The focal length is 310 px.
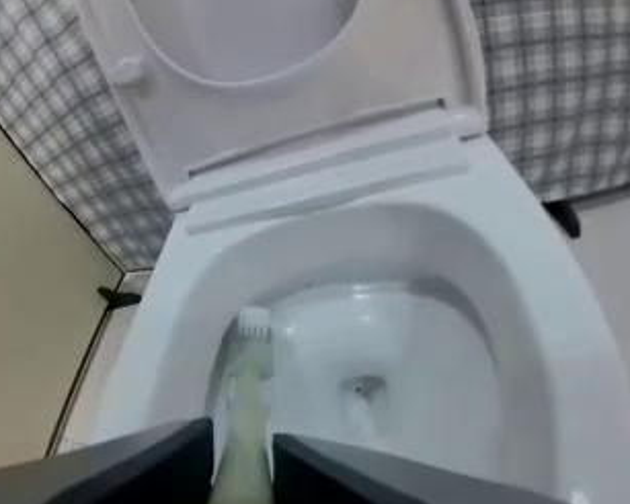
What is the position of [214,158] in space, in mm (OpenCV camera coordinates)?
(-113, -111, 341)

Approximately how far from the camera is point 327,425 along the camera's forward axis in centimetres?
38.0

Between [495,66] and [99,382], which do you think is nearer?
[495,66]

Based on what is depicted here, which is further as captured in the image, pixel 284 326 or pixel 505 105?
pixel 505 105

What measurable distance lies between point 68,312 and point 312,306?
84.2 cm

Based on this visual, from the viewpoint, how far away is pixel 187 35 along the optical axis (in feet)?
0.96

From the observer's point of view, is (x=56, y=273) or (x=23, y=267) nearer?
(x=23, y=267)

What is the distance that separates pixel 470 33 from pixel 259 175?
0.818 feet

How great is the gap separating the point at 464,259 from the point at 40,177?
3.679ft

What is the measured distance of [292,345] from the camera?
38.2 centimetres

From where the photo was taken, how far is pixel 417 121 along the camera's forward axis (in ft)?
1.00

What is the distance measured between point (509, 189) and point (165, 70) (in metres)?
0.34

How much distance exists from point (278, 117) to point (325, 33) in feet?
0.35

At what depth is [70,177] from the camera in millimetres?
726

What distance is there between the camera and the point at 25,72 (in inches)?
19.61

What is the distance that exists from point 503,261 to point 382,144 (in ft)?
0.53

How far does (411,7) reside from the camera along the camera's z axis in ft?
0.82

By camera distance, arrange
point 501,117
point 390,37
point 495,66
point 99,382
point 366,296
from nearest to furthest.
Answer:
point 390,37, point 366,296, point 495,66, point 501,117, point 99,382

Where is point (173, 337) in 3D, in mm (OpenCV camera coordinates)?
(-116, 71, 232)

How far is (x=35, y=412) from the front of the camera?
0.55 metres

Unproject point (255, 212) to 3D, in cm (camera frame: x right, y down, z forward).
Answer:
(-6.0, -4.1, 31.2)

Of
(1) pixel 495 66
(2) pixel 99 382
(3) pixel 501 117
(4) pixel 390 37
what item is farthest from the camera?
(2) pixel 99 382

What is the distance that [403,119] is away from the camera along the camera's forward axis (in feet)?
1.02
